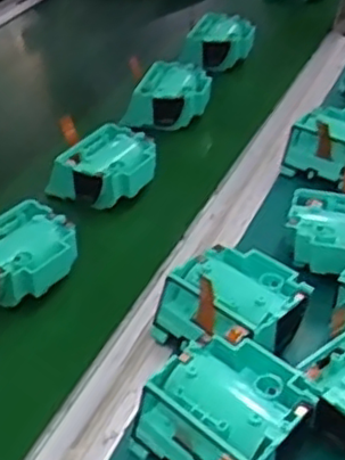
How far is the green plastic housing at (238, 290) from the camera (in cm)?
46.9
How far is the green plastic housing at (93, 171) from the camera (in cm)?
62.0
